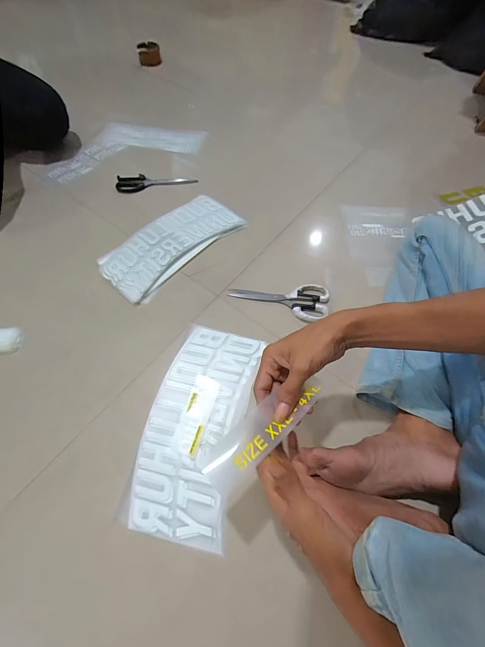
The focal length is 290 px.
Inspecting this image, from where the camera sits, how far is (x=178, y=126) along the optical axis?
47.96 inches

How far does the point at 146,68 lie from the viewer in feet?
3.729

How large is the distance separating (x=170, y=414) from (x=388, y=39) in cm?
180.8

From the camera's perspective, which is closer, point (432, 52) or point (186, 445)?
point (186, 445)

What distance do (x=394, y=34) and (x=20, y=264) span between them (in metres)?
1.743

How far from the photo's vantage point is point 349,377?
501 mm

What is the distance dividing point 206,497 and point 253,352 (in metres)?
0.237

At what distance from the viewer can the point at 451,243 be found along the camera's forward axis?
1.648 ft

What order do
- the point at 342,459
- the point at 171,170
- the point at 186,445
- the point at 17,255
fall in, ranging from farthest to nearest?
the point at 171,170 > the point at 17,255 > the point at 186,445 > the point at 342,459

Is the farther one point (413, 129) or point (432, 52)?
point (432, 52)

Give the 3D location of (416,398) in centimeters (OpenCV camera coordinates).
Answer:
(26.6, 11.5, 44.4)

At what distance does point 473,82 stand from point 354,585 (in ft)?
5.680

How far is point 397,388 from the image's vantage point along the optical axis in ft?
1.497

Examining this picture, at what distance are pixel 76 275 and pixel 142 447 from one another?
446 millimetres

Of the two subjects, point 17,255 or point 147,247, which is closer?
point 147,247

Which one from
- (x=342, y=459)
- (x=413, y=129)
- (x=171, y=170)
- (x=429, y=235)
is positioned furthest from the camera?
(x=413, y=129)

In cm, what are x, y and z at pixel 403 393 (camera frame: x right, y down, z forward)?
(25.1, 11.0, 45.1)

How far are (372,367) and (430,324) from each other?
185 millimetres

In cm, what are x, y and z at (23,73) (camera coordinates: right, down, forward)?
(-57.8, -66.1, 76.5)

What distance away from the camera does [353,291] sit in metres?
0.583

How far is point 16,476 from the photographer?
1.419ft

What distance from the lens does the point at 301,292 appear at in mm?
583

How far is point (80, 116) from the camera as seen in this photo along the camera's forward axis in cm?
145.2
